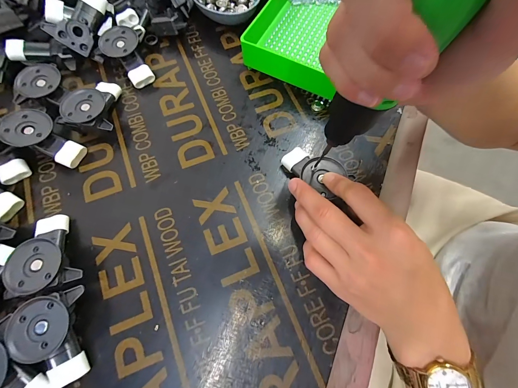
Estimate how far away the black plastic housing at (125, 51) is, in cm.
28.5
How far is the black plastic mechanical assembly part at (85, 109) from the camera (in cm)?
26.2
